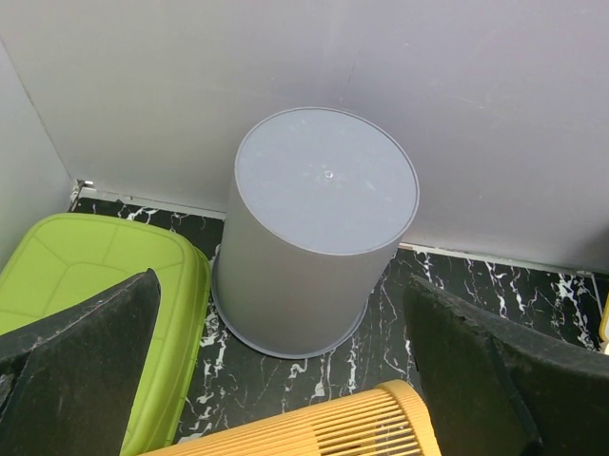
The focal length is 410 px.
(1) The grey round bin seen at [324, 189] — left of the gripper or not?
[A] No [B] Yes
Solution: A
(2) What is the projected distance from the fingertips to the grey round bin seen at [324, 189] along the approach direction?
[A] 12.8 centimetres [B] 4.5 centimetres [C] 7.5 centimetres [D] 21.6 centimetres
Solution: D
